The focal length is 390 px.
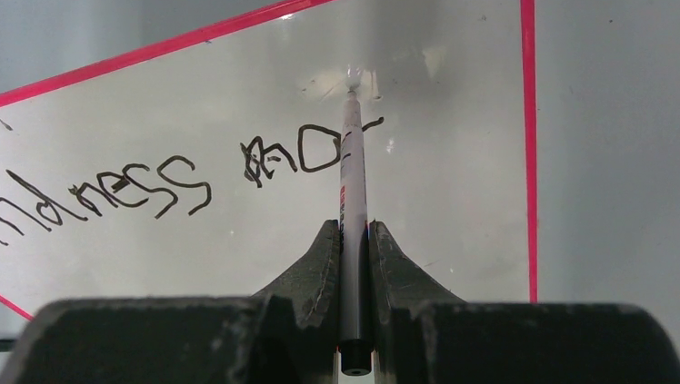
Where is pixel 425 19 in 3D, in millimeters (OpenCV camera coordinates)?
(39, -78, 172)

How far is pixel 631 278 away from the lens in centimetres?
32.6

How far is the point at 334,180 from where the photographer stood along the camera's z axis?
233mm

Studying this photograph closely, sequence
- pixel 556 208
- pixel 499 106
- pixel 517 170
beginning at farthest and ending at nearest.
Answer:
pixel 556 208 → pixel 517 170 → pixel 499 106

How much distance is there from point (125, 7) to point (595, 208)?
59.3cm

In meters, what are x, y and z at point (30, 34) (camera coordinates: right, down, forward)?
(-0.426, -0.218, 0.550)

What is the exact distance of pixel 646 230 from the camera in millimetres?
326

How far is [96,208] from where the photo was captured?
257 millimetres

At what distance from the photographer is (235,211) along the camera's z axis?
253 millimetres

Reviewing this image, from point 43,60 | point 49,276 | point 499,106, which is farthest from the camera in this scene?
point 43,60

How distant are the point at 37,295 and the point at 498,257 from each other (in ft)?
1.174

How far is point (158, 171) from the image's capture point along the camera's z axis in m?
0.235

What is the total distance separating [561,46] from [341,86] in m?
0.284

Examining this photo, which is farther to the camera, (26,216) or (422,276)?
(26,216)

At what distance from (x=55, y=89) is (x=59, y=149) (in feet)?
0.130

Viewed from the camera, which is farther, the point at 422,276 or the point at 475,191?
the point at 475,191

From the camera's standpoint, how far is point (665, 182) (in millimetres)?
326

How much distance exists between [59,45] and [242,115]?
19.12 inches

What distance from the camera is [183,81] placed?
19.7 cm

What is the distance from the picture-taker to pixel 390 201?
241mm

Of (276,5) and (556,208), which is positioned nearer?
(276,5)

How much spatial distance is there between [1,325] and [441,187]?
57.9 centimetres

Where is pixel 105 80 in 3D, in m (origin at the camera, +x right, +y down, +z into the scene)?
(-0.117, -0.056, 0.199)
